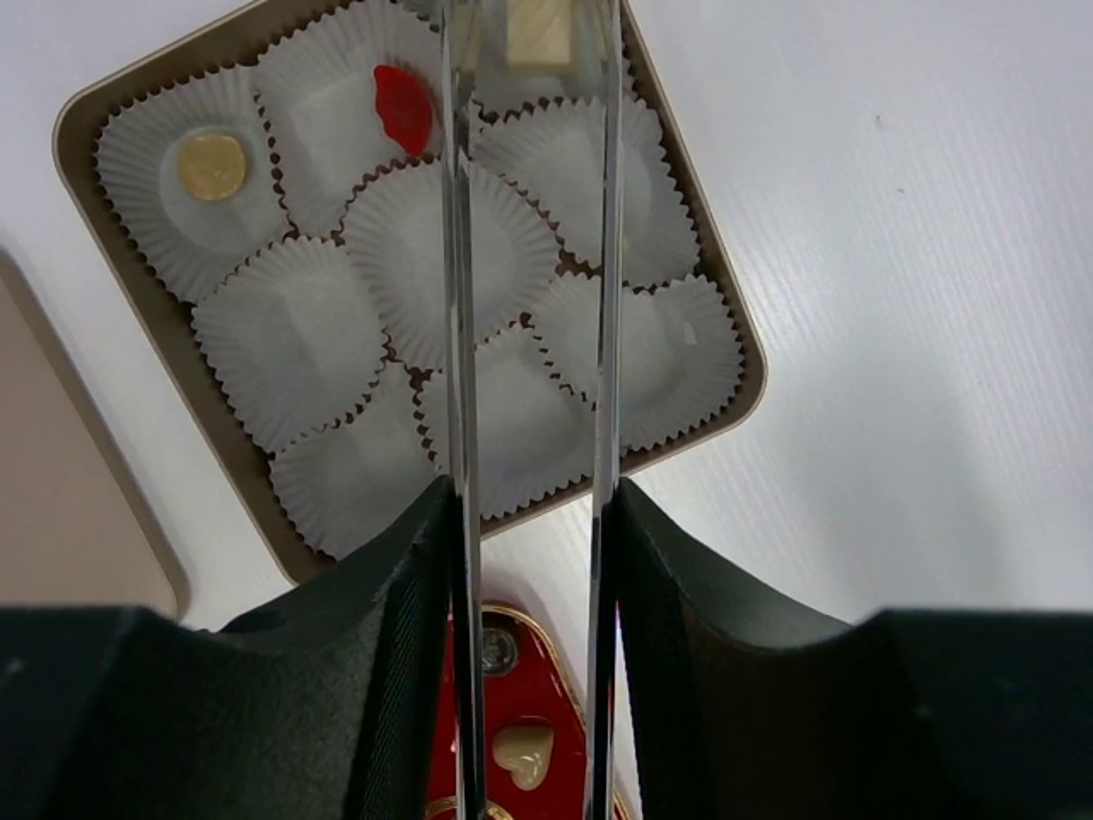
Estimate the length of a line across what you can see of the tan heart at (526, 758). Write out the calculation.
Actual span ≈ 2.4 cm
Edge pixels: (494, 758), (549, 758)
Span in the image = 549 − 494 = 55 px
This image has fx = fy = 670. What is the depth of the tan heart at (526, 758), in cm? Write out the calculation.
Distance = focal length × actual span ÷ span in the image = 670 × 2.4 ÷ 55 = 29.2 cm
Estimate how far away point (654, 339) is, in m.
0.254
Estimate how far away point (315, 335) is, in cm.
24.6
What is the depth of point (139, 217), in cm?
22.7
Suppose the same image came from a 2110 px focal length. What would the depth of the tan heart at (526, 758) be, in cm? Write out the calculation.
Distance = focal length × actual span ÷ span in the image = 2110 × 2.4 ÷ 55 = 92.1 cm
